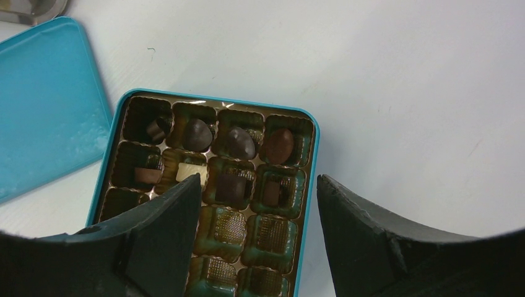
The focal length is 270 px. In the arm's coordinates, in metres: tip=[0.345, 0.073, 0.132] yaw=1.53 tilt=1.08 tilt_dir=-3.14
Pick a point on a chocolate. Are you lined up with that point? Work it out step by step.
Chocolate: at (197, 139)
Going straight down, the gripper lands at: (268, 187)
Gap right in the image ≈ -0.066 m
Gap up in the image ≈ 0.044 m
Image right, in the arm's axes = (cos(yaw), sin(yaw)) = (cos(1.53), sin(1.53)) = (0.041, 0.999)
Image up, in the arm's axes = (-sin(yaw), cos(yaw)) = (-0.999, 0.041)
Move = gap right × image right + gap up × image up = -0.066 × (0.041, 0.999) + 0.044 × (-0.999, 0.041) = (-0.047, -0.064) m
Target = tip + move = (0.345, 0.073) + (-0.047, -0.064) = (0.298, 0.009) m
Distance to move = √((-0.047)² + (-0.064)²) = 0.079 m
Lined up (within 0.02 m)? 0.079 ≥ 0.02, so no
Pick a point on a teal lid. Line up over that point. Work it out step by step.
Teal lid: at (55, 116)
Going straight down, the gripper lands at: (268, 187)
Gap right in the image ≈ -0.249 m
Gap up in the image ≈ 0.084 m
Image right, in the arm's axes = (cos(yaw), sin(yaw)) = (cos(1.53), sin(1.53)) = (0.041, 0.999)
Image up, in the arm's axes = (-sin(yaw), cos(yaw)) = (-0.999, 0.041)
Move = gap right × image right + gap up × image up = -0.249 × (0.041, 0.999) + 0.084 × (-0.999, 0.041) = (-0.094, -0.245) m
Target = tip + move = (0.345, 0.073) + (-0.094, -0.245) = (0.251, -0.172) m
Distance to move = √((-0.094)² + (-0.245)²) = 0.262 m
Already lined up (within 0.02 m)? 0.262 ≥ 0.02, so no
